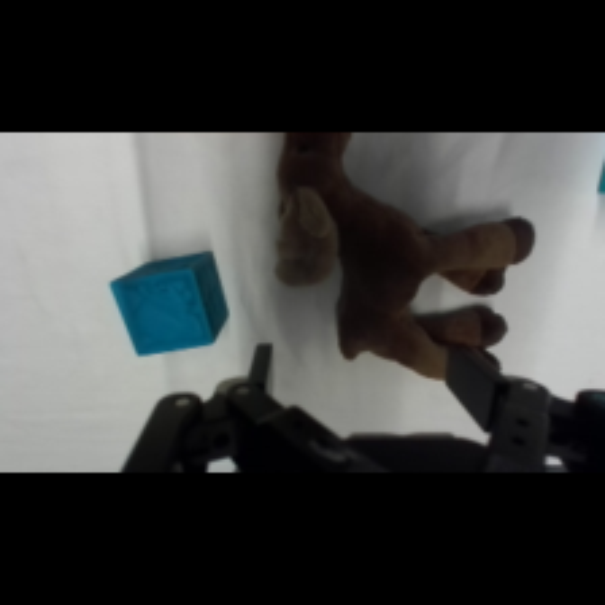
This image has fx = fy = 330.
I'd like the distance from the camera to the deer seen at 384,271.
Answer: 20.4 centimeters.
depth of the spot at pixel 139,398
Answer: 30.0 centimeters.
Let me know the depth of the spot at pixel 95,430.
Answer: 31.3 centimeters.
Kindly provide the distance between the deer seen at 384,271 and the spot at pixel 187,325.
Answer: 13.3 centimeters.
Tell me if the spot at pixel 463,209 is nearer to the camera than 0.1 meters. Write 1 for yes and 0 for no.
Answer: 0
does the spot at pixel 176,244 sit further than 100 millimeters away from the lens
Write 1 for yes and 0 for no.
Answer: 1
